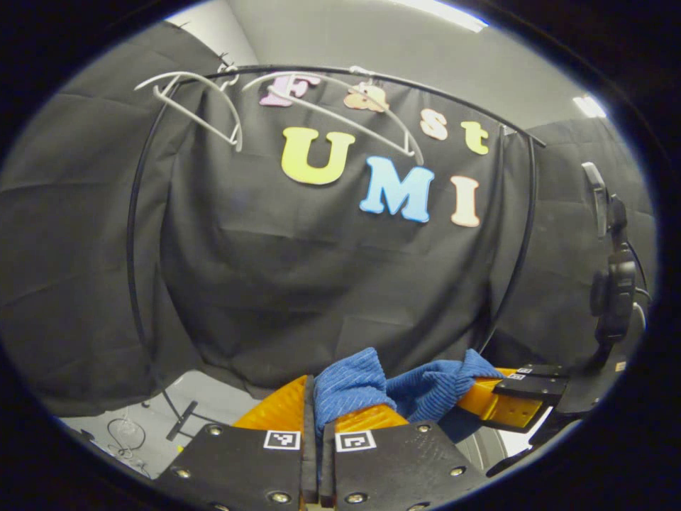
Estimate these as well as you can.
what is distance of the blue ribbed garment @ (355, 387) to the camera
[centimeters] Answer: 10.7 centimeters
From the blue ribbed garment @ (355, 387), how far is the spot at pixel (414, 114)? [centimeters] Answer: 129.5 centimeters
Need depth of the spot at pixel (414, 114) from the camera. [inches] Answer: 36.6 inches
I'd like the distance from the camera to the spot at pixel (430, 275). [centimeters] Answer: 92.5 centimeters
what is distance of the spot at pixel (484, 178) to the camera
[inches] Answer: 36.9 inches
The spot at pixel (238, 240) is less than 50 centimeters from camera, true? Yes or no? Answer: No
